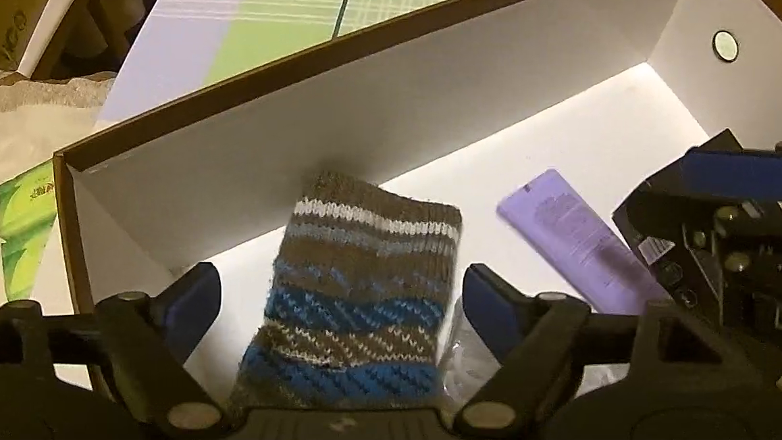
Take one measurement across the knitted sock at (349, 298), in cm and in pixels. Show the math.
Physical size ≈ 8.0 cm
Endpoints: (270, 286), (451, 315)
Size in the image = sqrt((451 - 270)^2 + (315 - 286)^2) = 183 px
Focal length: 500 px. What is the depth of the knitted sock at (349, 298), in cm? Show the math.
Depth = focal length * physical size / size in the image = 500 * 8.0 / 183 = 21.9 cm
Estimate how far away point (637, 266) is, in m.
0.21
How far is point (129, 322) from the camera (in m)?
0.09
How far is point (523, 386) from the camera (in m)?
0.07
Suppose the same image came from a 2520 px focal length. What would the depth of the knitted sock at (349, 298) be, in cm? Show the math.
Depth = focal length * physical size / size in the image = 2520 * 8.0 / 183 = 110.2 cm
